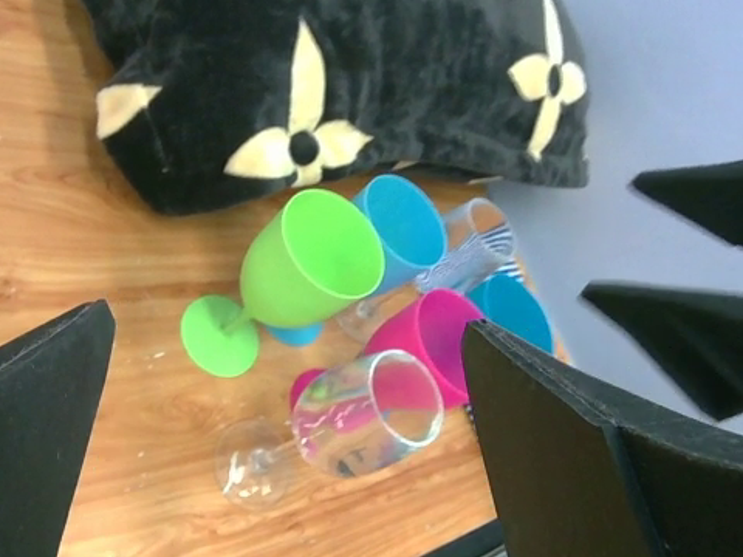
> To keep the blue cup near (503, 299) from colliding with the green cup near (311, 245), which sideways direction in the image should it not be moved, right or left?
left
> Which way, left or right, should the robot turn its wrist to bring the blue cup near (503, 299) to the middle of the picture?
right
